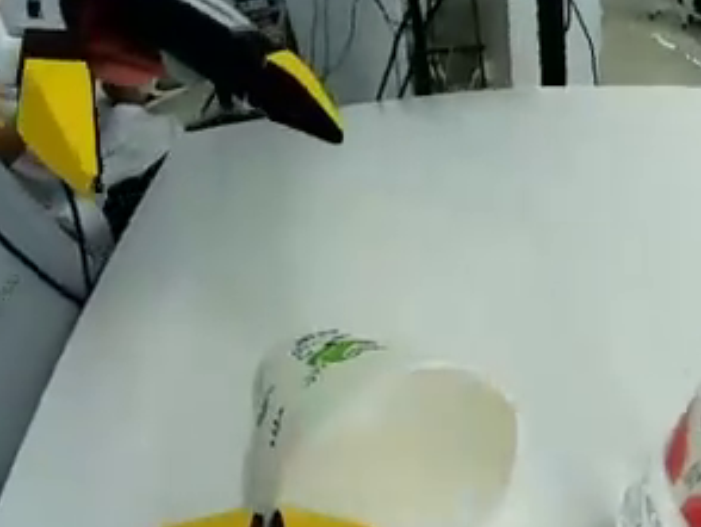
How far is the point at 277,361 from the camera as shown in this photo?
166 mm

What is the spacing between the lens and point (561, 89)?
0.472 metres

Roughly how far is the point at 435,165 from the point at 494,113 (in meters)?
0.112

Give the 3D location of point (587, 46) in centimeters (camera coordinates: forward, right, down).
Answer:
(169.3, 96.4, -83.7)

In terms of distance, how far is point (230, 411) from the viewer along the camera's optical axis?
0.229 metres

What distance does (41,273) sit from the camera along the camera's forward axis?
0.936 feet

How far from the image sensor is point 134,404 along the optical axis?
0.236 metres

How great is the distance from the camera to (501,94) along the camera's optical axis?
47.5 cm

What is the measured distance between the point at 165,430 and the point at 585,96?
47.7 cm

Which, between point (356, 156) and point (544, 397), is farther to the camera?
point (356, 156)

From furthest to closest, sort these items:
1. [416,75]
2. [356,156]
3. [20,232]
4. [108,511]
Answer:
[416,75], [356,156], [20,232], [108,511]

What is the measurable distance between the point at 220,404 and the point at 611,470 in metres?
0.185

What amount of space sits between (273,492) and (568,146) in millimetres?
368

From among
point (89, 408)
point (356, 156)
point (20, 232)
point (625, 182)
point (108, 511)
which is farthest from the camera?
point (356, 156)

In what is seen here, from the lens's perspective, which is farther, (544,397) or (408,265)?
(408,265)

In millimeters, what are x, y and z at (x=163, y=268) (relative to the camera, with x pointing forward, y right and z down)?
(324, -126, 3)

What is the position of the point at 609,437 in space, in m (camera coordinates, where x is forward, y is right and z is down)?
(0.192, 0.117, 0.073)

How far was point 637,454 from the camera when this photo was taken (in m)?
0.183

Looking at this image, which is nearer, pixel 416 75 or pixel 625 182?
pixel 625 182

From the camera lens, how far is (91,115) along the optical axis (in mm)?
128

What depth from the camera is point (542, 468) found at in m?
0.188

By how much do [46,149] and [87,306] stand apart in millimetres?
208

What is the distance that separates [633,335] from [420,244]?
139mm
